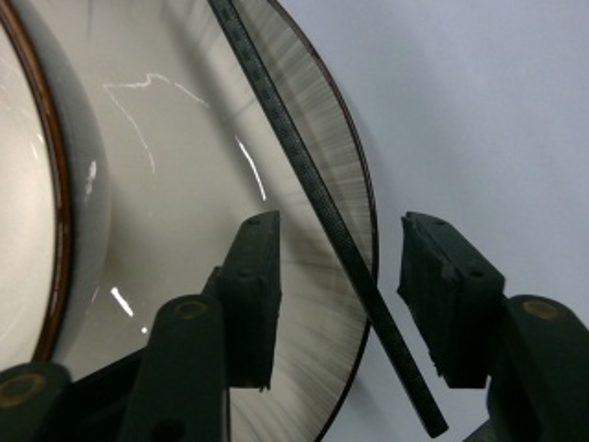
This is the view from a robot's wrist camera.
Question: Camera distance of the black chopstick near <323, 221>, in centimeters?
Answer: The estimated depth of the black chopstick near <323, 221> from the camera is 8.8 centimeters.

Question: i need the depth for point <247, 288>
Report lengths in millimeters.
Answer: Point <247, 288> is at a depth of 71 millimeters.

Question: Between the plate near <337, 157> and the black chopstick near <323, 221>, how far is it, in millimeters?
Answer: From the black chopstick near <323, 221> to the plate near <337, 157> it is 30 millimeters.

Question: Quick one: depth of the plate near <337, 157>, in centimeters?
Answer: From the viewpoint of this photo, the plate near <337, 157> is 11.1 centimeters away.

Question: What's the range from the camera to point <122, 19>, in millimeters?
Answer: In this image, the depth of point <122, 19> is roughly 110 millimeters.

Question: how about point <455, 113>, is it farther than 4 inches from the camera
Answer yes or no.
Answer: yes

